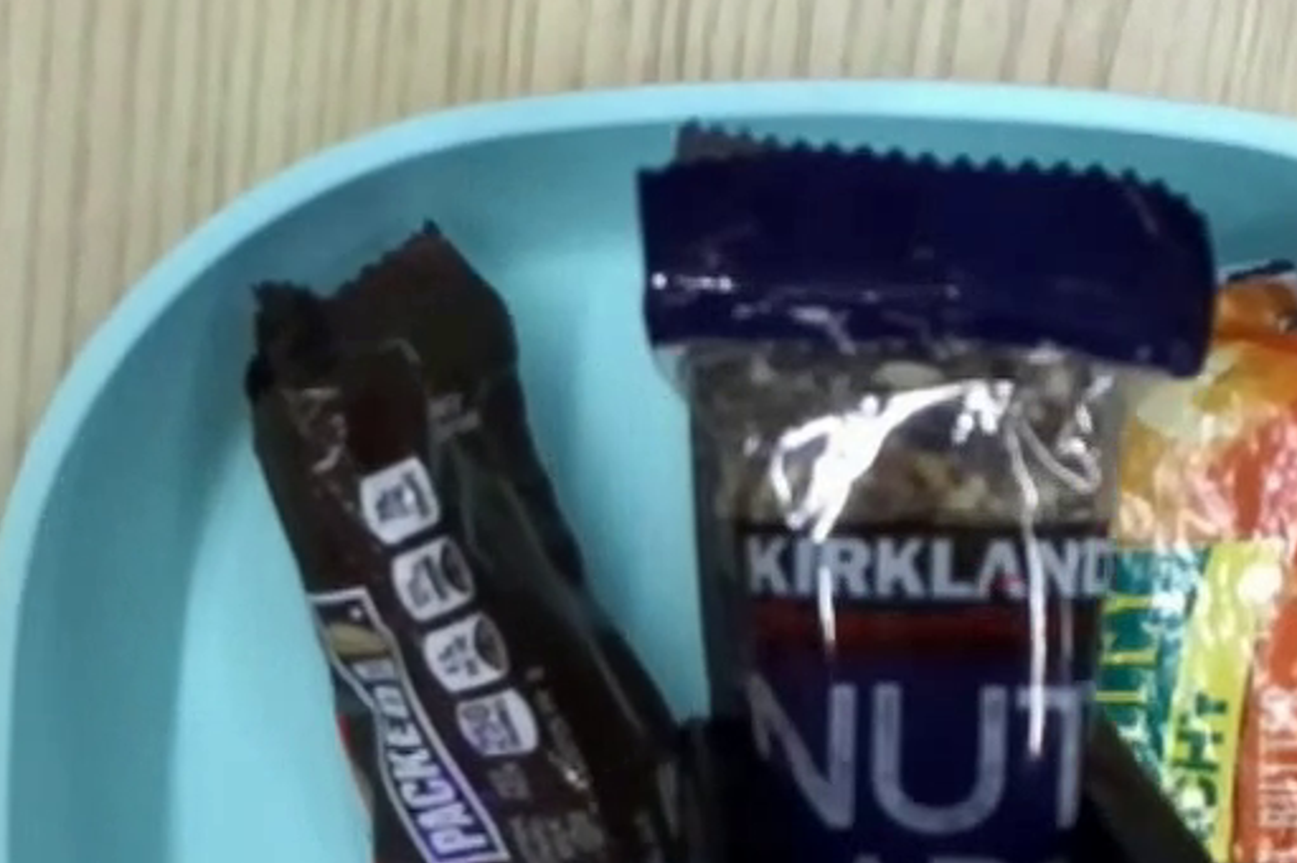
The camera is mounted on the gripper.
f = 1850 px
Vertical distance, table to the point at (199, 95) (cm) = 0.0
